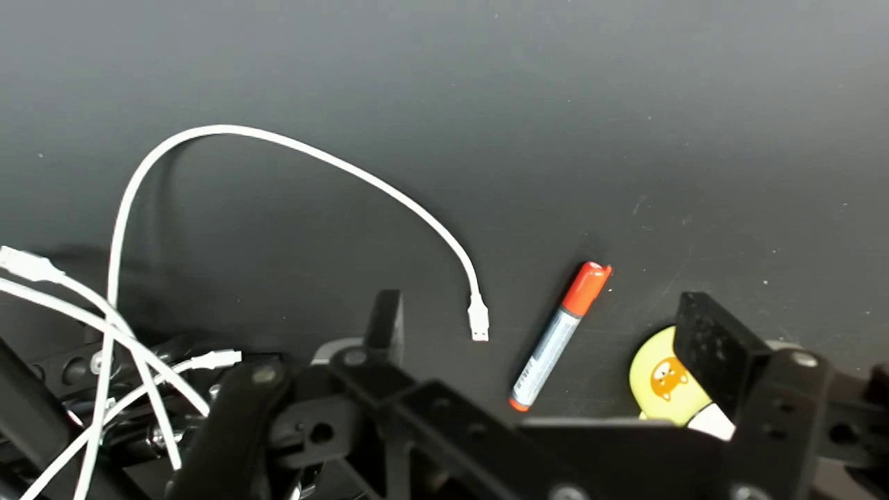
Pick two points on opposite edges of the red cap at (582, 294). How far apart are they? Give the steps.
Actual size ≈ 4.0 cm
Opposite edges: (572, 313), (599, 265)
Size in pixels = √((599 - 572)² + (313 - 265)²) = 55 px
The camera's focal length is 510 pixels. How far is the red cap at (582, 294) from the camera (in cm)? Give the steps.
Distance from the camera = focal length · actual size / size in pixels = 510 · 4.0 / 55 = 37.1 cm
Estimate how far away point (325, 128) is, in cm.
31.3
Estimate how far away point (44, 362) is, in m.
0.33
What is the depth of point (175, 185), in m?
0.32
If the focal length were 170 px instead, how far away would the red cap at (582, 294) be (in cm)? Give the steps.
Distance from the camera = focal length · actual size / size in pixels = 170 · 4.0 / 55 = 12.4 cm
